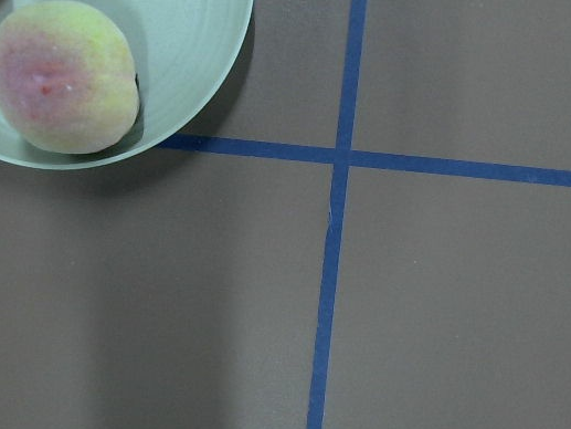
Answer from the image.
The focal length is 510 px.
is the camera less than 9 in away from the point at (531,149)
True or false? false
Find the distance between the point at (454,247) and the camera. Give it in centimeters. 33.8 cm
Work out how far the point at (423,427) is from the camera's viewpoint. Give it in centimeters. 34.2 cm
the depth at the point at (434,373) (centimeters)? 34.1 cm
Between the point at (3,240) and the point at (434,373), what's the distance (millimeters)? 299 mm
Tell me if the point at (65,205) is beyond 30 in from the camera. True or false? false
